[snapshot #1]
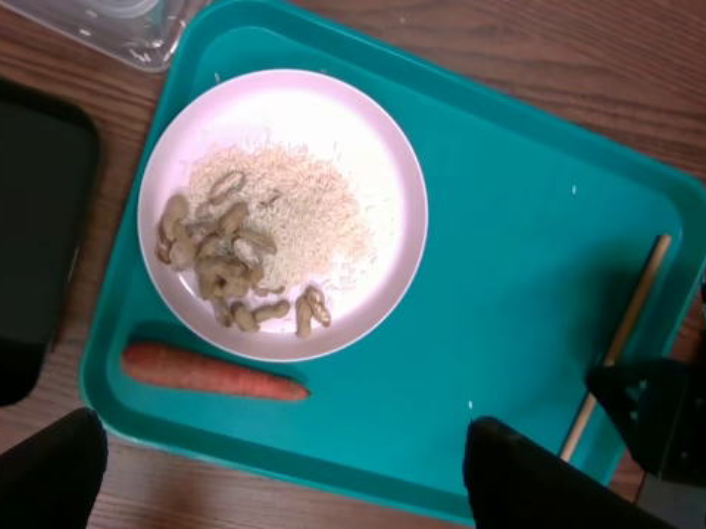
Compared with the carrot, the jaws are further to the right in the image.
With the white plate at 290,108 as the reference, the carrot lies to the left in the picture.
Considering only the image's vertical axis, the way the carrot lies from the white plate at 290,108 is down.
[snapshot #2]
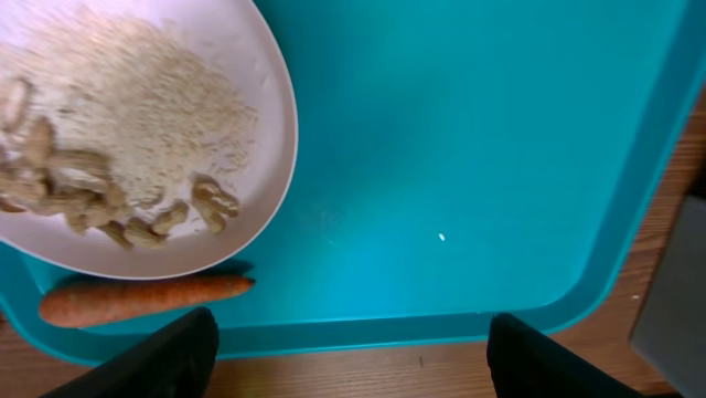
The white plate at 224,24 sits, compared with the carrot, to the right in the photo.
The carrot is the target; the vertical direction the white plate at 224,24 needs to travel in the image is down.
